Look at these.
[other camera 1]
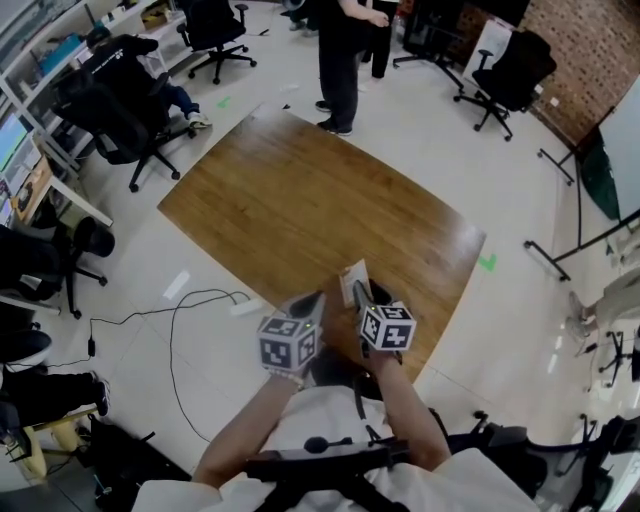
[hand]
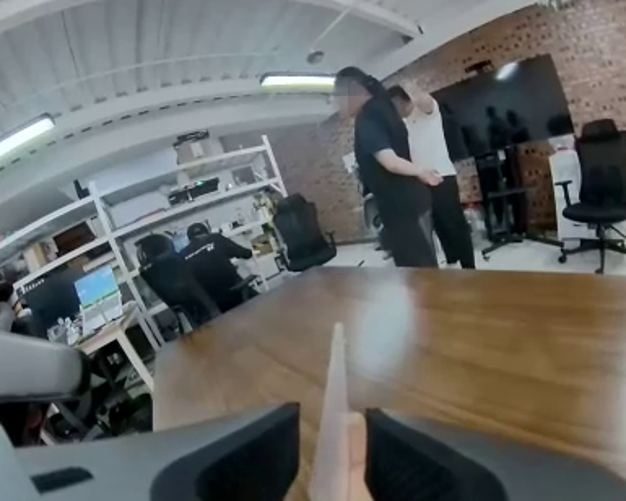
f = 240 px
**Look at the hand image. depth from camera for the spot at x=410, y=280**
0.50 m

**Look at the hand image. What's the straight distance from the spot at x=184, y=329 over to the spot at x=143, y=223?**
1.39 m

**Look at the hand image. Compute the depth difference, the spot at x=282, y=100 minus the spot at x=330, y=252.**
1.16 m

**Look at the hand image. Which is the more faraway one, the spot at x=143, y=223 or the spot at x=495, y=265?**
the spot at x=143, y=223

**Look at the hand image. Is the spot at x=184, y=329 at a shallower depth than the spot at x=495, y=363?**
no

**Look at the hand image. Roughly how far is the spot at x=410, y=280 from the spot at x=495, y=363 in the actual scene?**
0.30 m

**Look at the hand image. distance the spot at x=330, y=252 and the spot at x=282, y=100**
2.80 m

